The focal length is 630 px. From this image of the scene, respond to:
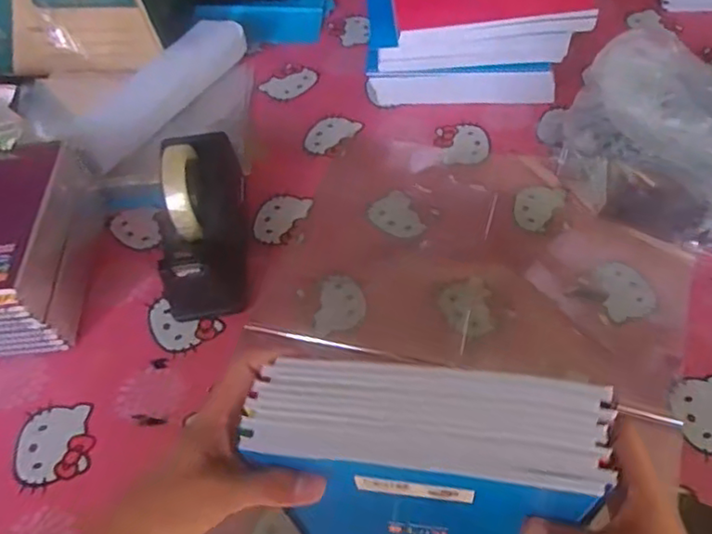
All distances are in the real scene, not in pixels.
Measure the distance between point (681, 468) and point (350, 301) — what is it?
381mm

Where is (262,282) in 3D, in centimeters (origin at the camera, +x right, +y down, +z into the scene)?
(-10.5, 1.8, 74.4)

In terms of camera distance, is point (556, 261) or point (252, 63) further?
point (252, 63)

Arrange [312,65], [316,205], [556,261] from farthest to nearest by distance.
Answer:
[312,65], [316,205], [556,261]

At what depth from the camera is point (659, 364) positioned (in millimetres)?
618

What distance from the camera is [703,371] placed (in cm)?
60.9

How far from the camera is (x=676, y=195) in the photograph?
0.686 meters

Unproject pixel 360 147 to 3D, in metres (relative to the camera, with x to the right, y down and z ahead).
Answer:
(0.009, -0.165, 0.871)

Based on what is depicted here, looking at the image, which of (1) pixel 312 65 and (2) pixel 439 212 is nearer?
(2) pixel 439 212

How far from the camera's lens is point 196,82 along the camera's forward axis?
921 mm

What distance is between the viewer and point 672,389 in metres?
0.603

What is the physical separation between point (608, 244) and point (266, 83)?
55.4 cm

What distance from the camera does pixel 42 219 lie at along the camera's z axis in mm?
703

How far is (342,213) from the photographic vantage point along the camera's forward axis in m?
0.799

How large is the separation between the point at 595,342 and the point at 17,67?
0.931 meters

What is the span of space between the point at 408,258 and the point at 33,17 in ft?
2.177

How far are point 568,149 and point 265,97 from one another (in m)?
0.451

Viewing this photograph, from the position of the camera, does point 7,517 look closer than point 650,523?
No

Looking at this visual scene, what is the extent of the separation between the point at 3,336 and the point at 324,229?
35.1 cm

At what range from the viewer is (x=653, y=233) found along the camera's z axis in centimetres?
70.8

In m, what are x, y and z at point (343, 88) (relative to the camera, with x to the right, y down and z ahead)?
(-0.015, -0.264, 0.943)

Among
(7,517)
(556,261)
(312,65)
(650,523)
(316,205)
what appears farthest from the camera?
(312,65)

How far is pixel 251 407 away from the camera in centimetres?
37.5
